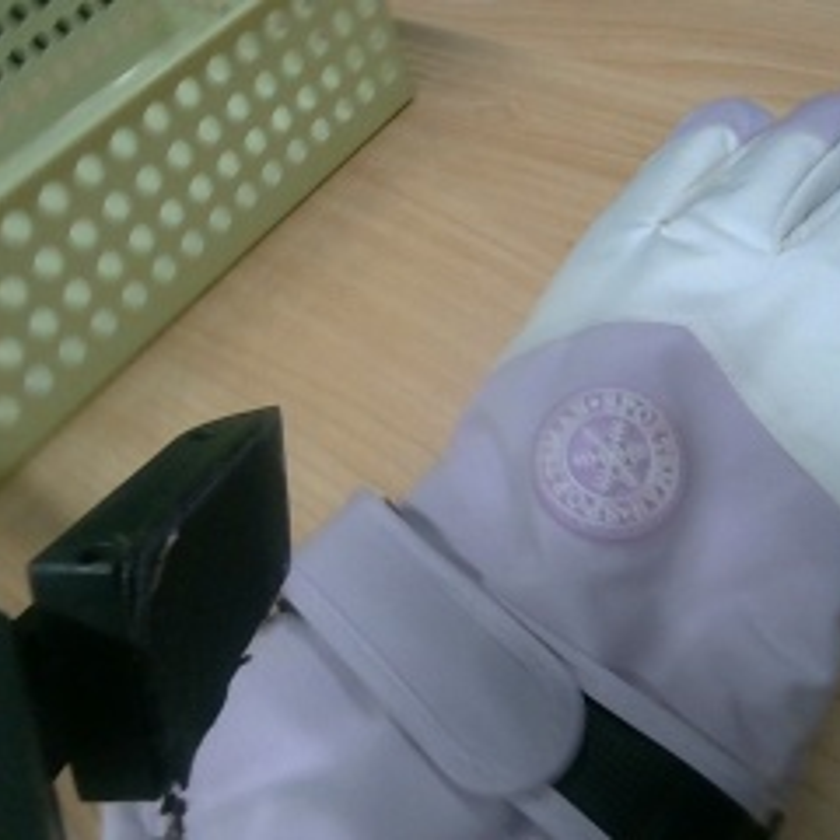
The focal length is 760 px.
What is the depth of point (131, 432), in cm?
27.5
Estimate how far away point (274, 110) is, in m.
0.300
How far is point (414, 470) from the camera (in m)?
0.242
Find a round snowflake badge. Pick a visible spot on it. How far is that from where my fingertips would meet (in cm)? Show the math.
Where the fingertips would meet: at (570, 463), depth ≈ 11.2 cm
Round snowflake badge: at (607, 460), depth ≈ 13.9 cm
Forward = object depth - fingertip depth = 13.9 - 11.2 = 2.7 cm
Right of the fingertips ≈ 0.9 cm
Down from the fingertips ≈ 0.1 cm
Straight-line distance = √(forward² + right² + down²) = √(2.7² + 0.9² + 0.1²) = 2.8 cm
